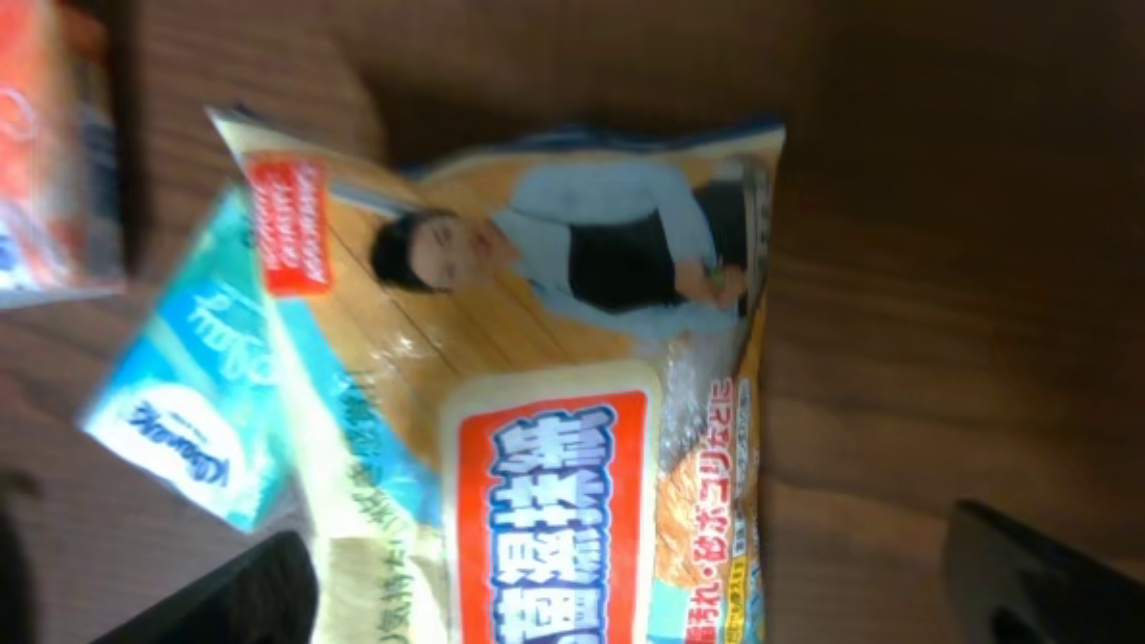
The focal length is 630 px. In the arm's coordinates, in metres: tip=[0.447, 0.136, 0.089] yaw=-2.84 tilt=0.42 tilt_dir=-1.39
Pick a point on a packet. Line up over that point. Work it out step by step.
Packet: at (515, 297)
Where the gripper would land: (601, 501)
Gap right in the image ~ -0.018 m
Gap up in the image ~ 0.044 m
Image right, in the arm's axes = (cos(yaw), sin(yaw)) = (cos(-2.84), sin(-2.84)) = (-0.955, -0.297)
Image up, in the arm's axes = (-sin(yaw), cos(yaw)) = (0.297, -0.955)
Move = gap right * image right + gap up * image up = -0.018 * (-0.955, -0.297) + 0.044 * (0.297, -0.955) = (0.030, -0.037) m
Target = tip + move = (0.447, 0.136) + (0.030, -0.037) = (0.477, 0.099) m
Distance to move = sqrt(0.030**2 + (-0.037)**2) = 0.048 m
Lined up before the move (within 0.02 m)? 0.048 >= 0.02, so no
